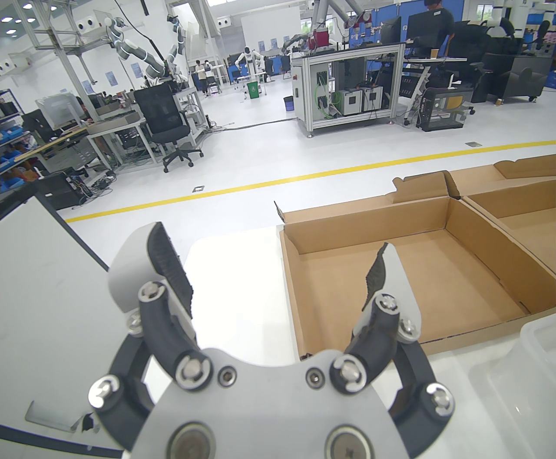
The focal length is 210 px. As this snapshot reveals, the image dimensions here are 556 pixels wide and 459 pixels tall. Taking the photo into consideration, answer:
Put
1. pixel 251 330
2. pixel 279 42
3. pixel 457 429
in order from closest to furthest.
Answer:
1. pixel 457 429
2. pixel 251 330
3. pixel 279 42

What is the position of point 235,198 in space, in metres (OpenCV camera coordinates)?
(-0.340, -0.330, 2.025)

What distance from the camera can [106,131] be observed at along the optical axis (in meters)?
2.859

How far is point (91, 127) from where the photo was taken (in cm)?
289.7

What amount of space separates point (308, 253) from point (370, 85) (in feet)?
10.883

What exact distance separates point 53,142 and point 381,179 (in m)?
3.997

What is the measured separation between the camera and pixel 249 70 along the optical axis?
5730 millimetres

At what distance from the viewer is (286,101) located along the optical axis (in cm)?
399.6

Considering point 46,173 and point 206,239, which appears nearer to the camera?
point 206,239

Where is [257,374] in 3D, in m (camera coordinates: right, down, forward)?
(-0.004, 0.041, 0.058)

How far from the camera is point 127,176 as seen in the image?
122.07 inches

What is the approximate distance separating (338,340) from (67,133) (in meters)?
4.266

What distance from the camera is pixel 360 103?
2681 millimetres

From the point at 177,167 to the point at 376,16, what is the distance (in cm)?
354.4

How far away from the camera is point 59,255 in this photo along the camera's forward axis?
415 mm

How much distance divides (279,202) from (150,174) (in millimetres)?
2194

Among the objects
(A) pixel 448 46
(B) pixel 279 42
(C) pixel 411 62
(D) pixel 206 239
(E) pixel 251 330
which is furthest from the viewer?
(B) pixel 279 42

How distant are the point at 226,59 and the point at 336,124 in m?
4.976

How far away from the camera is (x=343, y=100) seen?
8.687 feet

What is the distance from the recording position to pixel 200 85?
5806 millimetres

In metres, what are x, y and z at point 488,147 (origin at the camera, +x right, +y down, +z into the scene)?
(2.235, -0.872, 1.957)

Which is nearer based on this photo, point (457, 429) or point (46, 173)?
point (457, 429)

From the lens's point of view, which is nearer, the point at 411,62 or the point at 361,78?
the point at 411,62
